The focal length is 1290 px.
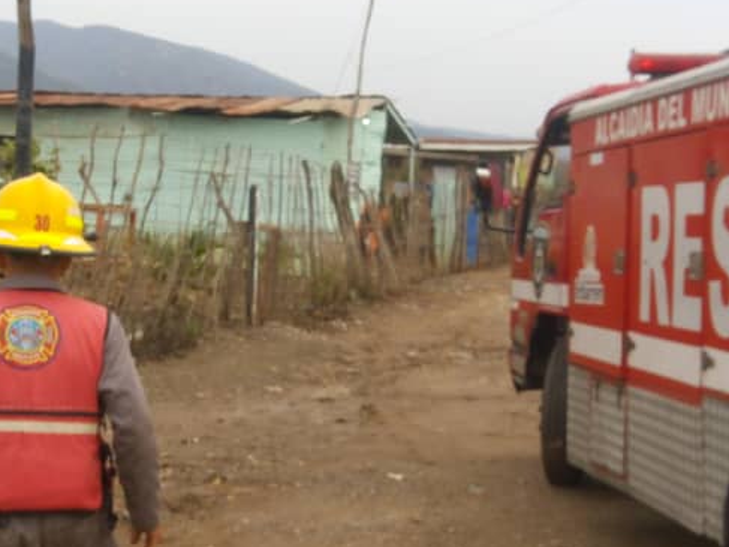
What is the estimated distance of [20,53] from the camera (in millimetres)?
10221

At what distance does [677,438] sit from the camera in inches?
205

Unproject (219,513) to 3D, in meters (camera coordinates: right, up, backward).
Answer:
(-0.81, -1.34, -7.17)

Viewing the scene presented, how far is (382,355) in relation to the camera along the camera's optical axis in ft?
46.1

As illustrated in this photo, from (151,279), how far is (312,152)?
32.4 feet

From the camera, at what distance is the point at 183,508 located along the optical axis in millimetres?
7301

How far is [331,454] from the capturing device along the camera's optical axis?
874 cm

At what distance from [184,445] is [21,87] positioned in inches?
120

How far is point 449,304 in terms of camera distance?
1881 cm

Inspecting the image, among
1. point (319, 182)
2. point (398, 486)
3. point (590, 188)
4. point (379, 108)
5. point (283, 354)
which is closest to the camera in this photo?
point (590, 188)

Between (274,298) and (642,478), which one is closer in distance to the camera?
(642,478)

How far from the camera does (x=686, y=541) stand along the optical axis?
633 centimetres

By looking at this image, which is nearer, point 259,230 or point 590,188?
point 590,188

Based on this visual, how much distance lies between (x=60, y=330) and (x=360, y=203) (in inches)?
628

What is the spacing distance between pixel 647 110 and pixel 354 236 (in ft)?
40.0

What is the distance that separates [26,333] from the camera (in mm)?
3423

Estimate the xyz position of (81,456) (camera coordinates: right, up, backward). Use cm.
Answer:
(-76, -49, -343)

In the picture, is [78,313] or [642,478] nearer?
[78,313]

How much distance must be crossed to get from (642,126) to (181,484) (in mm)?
3800

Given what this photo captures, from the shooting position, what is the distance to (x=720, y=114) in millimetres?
4859

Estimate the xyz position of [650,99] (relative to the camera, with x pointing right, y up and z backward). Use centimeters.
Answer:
(119, 72, -550)

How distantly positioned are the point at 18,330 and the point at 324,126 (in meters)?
18.6

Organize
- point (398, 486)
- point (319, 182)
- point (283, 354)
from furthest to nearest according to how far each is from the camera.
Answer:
point (319, 182)
point (283, 354)
point (398, 486)
